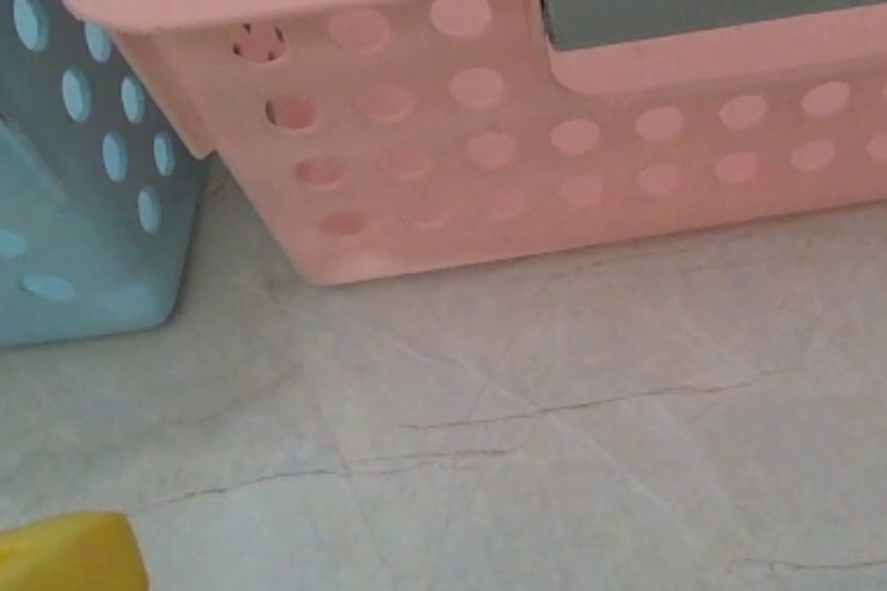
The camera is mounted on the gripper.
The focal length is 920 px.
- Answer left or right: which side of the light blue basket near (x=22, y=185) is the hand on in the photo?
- right
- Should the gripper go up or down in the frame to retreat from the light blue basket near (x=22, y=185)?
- down
